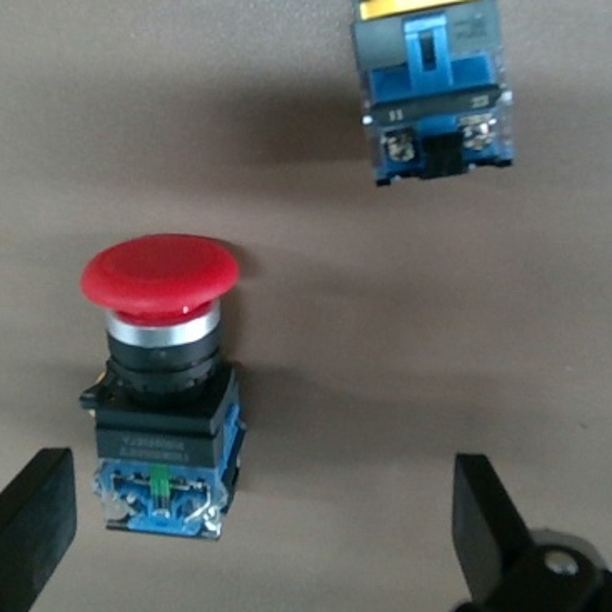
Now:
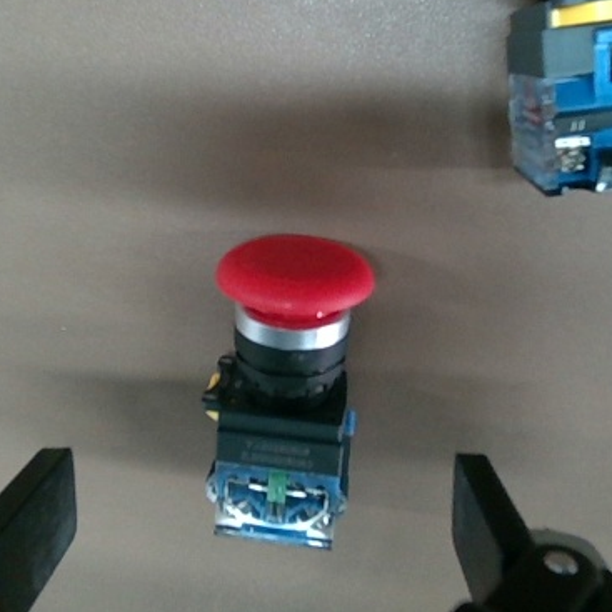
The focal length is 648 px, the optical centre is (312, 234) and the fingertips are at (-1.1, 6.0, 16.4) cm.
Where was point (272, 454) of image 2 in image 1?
[148, 449]
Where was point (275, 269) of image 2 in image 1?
[134, 269]
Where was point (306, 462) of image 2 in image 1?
[181, 456]
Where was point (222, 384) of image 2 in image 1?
[105, 383]
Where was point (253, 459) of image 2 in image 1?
[131, 455]
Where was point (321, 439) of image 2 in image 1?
[192, 432]
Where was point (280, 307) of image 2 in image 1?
[140, 306]
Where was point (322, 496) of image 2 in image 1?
[204, 488]
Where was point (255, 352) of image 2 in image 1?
[123, 351]
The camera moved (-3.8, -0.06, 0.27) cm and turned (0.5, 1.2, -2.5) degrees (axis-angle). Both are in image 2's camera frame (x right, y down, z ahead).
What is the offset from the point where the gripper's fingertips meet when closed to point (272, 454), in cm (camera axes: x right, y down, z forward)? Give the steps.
In image 1: (148, 449)
Lens distortion: small
Without the rotation = (148, 449) rotated by (-0.5, -1.2, 2.5) degrees = (124, 449)
Disparity in x = 124 - 272 = -148 px
Pixels from centre = 124 - 312 = -188 px
Depth = (focal length * move right - pixels from centre * move ahead) / disparity = (648 * (-3.8) - (-188) * 0.27) / (-148) = (-2462.4 - (-50.76)) / (-148) = -2411.64 / (-148) = 16.3 cm
Right of the camera = (x - centre x) * depth / focal length = (272 - 312) * 16.3 / 648 = -1.0 cm
Down from the camera = (y - centre y) * depth / focal length = (454 - 234) * 16.3 / 648 = 5.5 cm
Offset = (right, down, depth) - fingertips = (-1.0, 5.5, 16.3) - (-1.1, 6.0, 16.4) = (0.1, -0.5, -0.1) cm
Between the fingers? yes
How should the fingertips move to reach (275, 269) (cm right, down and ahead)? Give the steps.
In image 1: (134, 269)
Lens distortion: small
Without the rotation = (134, 269) rotated by (-0.5, -1.2, 2.5) degrees = (118, 267)
Disparity in x = 118 - 275 = -157 px
Pixels from centre = 118 - 312 = -194 px
Depth = (focal length * move right - pixels from centre * move ahead) / disparity = (648 * (-3.8) - (-194) * 0.27) / (-157) = (-2462.4 - (-52.38)) / (-157) = -2410.02 / (-157) = 15.4 cm
Right of the camera = (x - centre x) * depth / focal length = (275 - 312) * 15.4 / 648 = -0.9 cm
Down from the camera = (y - centre y) * depth / focal length = (269 - 234) * 15.4 / 648 = 0.8 cm
Offset = (right, down, depth) - fingertips = (-0.9, 0.8, 15.4) - (-1.1, 6.0, 16.4) = (0.2, -5.2, -1.0) cm
Between the fingers? no
